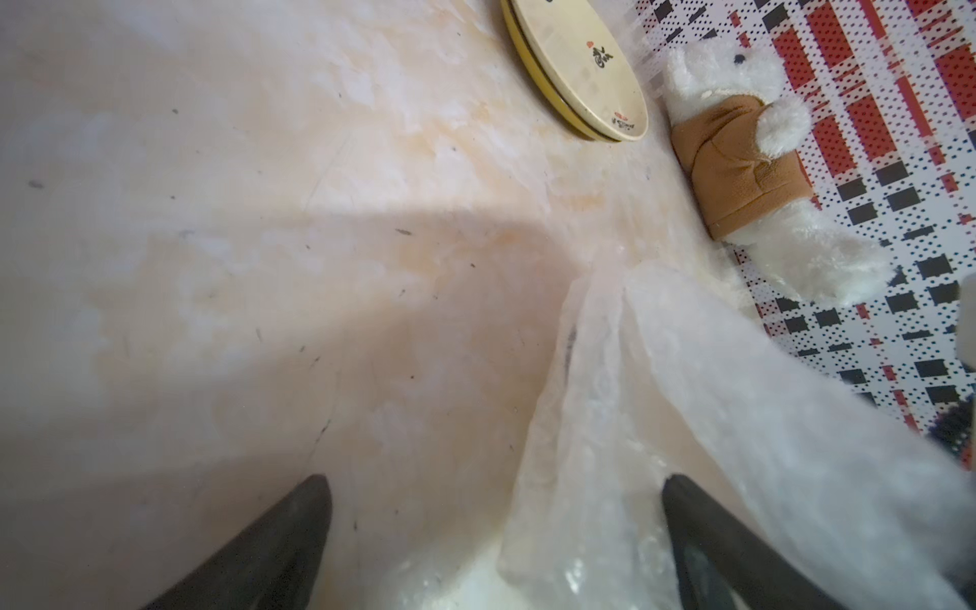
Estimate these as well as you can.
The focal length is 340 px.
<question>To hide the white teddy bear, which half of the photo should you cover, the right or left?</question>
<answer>right</answer>
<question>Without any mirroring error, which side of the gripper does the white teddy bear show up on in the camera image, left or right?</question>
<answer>right</answer>
